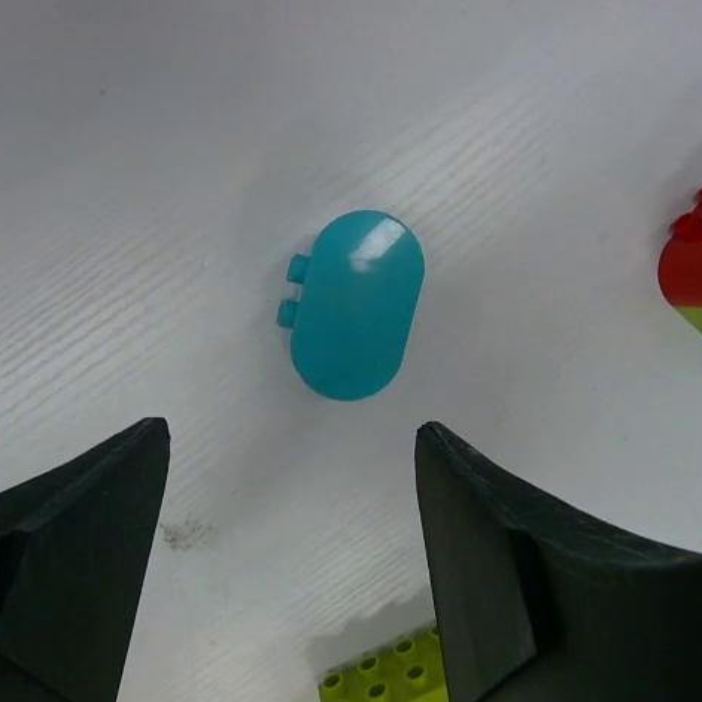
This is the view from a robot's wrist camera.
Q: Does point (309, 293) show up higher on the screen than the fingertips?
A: Yes.
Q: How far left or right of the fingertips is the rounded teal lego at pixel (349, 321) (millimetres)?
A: 19 millimetres to the right.
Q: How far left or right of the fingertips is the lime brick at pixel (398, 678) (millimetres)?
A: 40 millimetres to the right.
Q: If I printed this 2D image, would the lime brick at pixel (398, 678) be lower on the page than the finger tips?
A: Yes.
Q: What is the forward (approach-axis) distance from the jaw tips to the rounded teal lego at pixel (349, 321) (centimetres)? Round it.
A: 5 centimetres.
